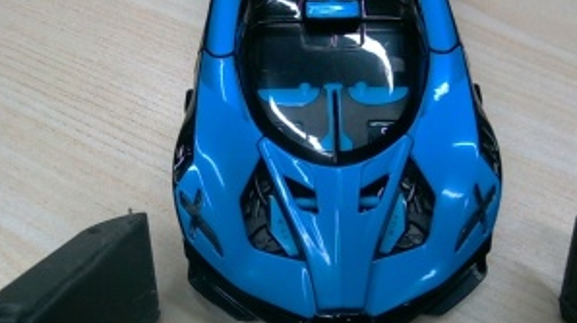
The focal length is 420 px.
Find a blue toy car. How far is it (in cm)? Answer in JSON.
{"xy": [337, 159], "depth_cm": 8.7}
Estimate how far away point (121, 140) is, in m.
0.12
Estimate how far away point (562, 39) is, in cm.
13.6
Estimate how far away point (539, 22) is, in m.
0.14
